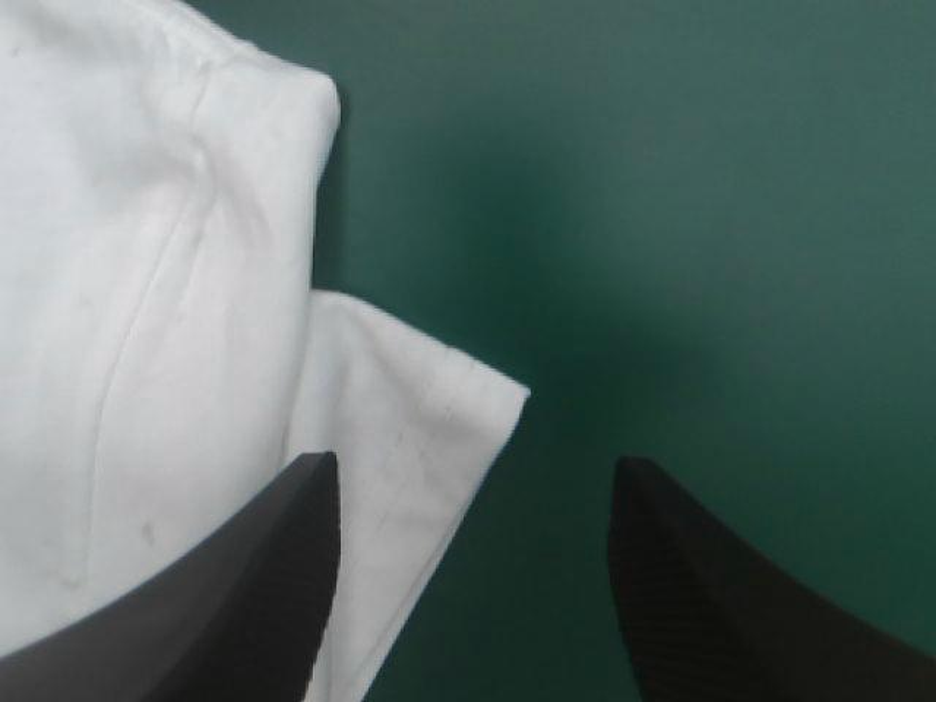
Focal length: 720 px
Input: In the left-right direction, how far is the T-shirt seen at 132,293 from the fingers?
Output: Left by 3 inches.
Input: What's the range from the camera to the T-shirt seen at 132,293?
Output: 7 inches.
